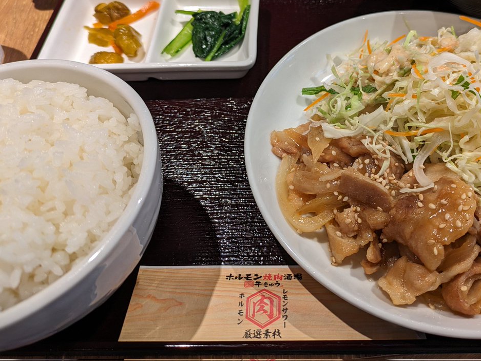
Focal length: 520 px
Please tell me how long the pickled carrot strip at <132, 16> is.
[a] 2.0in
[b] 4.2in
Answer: a
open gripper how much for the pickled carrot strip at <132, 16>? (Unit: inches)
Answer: 0.3in
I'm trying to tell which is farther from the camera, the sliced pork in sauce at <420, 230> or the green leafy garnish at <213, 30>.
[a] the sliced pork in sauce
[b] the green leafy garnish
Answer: b
